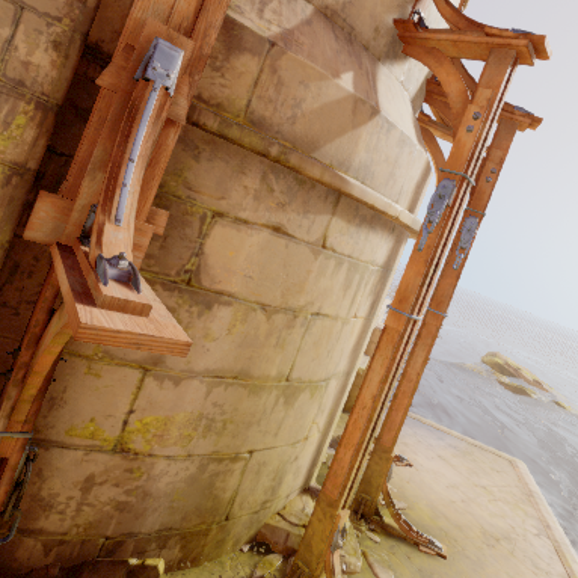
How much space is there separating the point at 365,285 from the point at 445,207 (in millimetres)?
1204

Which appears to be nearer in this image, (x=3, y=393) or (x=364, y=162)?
(x=3, y=393)

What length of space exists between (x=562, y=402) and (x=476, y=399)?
8806mm

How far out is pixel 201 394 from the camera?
12.3 feet

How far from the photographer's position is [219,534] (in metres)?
4.34

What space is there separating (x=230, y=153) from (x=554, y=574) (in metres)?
6.38

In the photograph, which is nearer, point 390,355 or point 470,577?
point 390,355

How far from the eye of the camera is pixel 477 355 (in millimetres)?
42229

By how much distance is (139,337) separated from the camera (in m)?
1.69

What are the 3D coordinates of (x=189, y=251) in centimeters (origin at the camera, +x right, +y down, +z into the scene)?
(-66, -28, 338)

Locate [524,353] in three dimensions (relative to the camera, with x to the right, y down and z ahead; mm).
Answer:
(30224, 8081, 59983)

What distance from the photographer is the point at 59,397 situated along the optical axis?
11.1ft

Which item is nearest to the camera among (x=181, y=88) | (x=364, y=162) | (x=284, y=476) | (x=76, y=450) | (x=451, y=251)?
(x=181, y=88)

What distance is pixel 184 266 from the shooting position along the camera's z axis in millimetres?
3401

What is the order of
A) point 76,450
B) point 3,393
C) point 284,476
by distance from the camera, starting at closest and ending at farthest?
point 3,393
point 76,450
point 284,476

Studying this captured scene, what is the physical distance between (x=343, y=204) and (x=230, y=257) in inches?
41.6

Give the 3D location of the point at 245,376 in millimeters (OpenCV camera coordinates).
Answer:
(-314, 656, 3913)

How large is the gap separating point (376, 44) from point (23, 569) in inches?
187

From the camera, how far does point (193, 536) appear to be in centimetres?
416

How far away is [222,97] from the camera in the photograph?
3160mm

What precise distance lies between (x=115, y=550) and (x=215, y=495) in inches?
29.6

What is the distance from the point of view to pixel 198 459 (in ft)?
12.9

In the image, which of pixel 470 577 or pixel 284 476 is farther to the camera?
pixel 470 577
